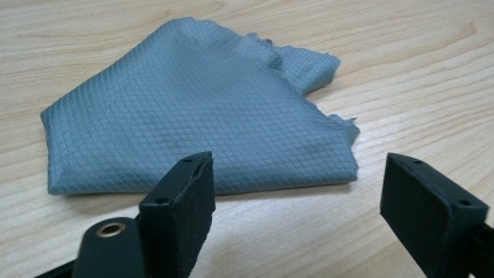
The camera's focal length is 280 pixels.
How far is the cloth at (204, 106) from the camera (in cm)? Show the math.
Physical size ~ 13.4 cm
Endpoints: (48, 106), (316, 106)
Size in pixels = 316 - 48 = 268 px
Depth = focal length * physical size / size in pixels = 280 * 13.4 / 268 = 14.0 cm
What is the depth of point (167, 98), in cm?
13.4
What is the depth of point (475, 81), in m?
0.19
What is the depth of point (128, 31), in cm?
19.6
